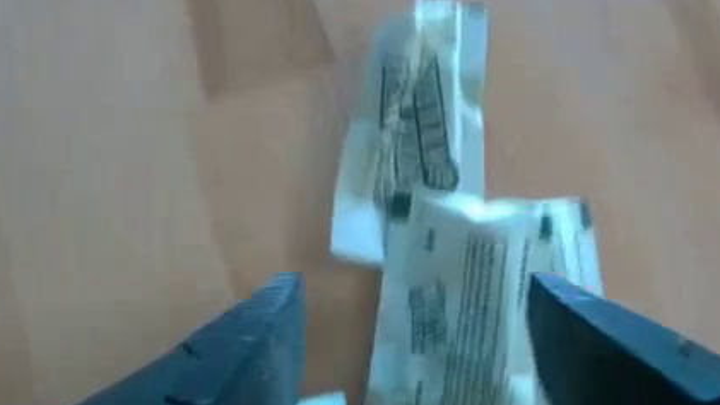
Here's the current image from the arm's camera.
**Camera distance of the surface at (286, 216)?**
approximately 12.5cm

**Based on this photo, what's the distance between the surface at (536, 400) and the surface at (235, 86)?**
approximately 9.7cm

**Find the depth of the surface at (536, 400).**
approximately 11.6cm

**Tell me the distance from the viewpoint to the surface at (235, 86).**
approximately 13.1cm

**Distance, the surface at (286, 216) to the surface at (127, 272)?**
approximately 3.7cm

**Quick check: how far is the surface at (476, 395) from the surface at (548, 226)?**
approximately 3.9cm

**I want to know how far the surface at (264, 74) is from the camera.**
approximately 13.2cm

